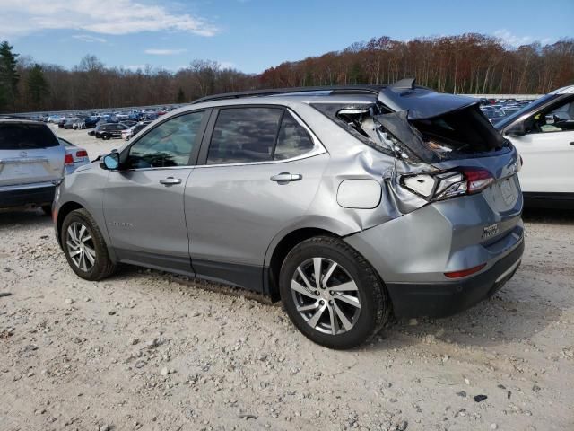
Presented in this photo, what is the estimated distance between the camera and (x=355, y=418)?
2.58m

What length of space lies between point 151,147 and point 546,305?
3611 mm

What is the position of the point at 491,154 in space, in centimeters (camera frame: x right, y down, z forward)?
(139, -41, 317)

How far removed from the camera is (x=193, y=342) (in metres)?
3.44

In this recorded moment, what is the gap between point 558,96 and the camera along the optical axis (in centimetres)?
621

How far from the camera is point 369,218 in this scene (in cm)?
285

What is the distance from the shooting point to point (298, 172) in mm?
3146

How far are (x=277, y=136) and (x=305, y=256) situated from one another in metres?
0.90

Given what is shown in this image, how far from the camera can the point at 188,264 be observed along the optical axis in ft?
12.7

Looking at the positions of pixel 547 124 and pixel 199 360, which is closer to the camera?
pixel 199 360

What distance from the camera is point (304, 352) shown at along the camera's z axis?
128 inches

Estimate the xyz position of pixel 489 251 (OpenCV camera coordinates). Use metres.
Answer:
(1.26, 0.23, 2.91)

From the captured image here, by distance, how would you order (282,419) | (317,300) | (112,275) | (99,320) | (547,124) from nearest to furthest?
(282,419) < (317,300) < (99,320) < (112,275) < (547,124)

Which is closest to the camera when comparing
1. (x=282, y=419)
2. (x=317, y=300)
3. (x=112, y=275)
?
(x=282, y=419)

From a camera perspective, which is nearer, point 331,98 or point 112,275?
point 331,98

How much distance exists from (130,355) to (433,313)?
2.09 meters

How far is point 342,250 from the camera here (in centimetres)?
298

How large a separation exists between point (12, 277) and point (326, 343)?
3.66m

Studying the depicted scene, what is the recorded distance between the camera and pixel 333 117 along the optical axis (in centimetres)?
314

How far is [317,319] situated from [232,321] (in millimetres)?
855

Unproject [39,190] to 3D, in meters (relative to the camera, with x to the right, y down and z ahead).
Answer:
(-3.79, -0.38, 7.16)

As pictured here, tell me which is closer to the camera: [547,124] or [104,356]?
[104,356]

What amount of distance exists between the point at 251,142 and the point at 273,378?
168cm
